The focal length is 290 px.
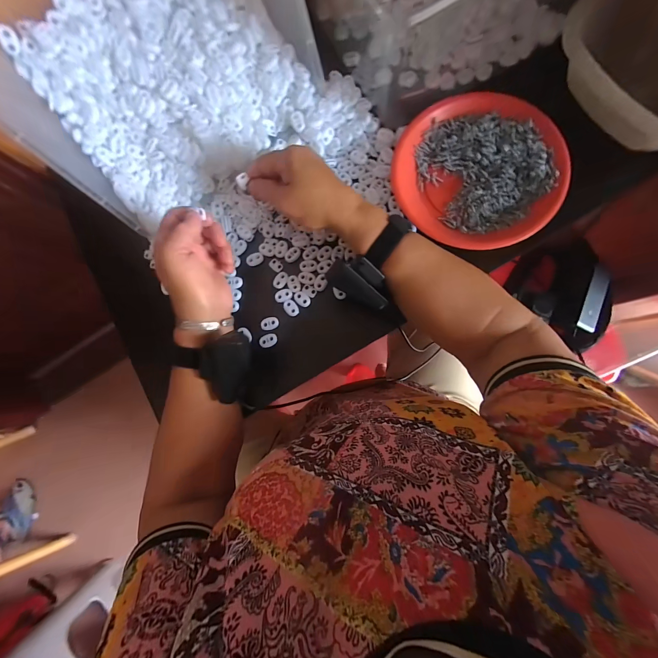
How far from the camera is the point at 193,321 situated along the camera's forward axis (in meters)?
0.286

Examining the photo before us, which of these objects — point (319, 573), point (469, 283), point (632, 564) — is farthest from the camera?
point (469, 283)

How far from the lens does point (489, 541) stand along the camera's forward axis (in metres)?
0.158

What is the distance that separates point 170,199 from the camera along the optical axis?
1.199 feet

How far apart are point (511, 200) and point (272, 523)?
0.413m

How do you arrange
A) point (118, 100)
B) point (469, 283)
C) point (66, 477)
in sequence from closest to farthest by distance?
point (469, 283) → point (118, 100) → point (66, 477)

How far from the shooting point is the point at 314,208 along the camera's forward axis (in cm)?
28.8

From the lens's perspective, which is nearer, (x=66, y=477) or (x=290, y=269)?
(x=290, y=269)

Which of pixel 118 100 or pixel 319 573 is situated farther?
pixel 118 100

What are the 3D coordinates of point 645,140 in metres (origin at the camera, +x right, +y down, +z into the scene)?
(0.323, -0.192, 0.293)

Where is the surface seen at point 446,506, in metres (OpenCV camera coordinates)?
(0.075, 0.113, 0.183)

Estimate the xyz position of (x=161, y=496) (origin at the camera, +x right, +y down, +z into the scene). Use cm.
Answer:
(-16.6, 16.7, 28.5)

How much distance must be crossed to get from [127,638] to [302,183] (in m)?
0.361

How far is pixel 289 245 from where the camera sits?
1.236 ft

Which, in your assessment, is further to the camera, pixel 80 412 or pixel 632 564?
pixel 80 412

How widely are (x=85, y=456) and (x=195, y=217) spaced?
5.089ft

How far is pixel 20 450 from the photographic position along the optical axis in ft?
3.722

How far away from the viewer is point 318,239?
14.60 inches

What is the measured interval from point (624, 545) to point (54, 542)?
177.9 cm

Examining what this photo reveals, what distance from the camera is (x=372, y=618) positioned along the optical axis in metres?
0.150

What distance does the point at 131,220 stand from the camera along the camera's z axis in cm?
35.6

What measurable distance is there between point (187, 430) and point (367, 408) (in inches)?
7.48

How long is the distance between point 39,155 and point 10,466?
1496mm
